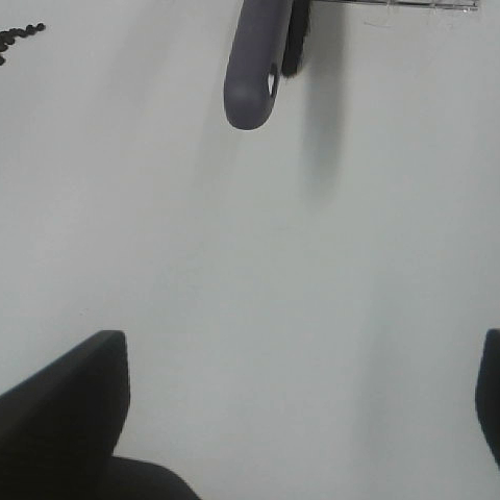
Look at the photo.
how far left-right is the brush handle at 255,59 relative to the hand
Just about 2.2 cm left.
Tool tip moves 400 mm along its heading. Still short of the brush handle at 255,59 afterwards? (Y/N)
N
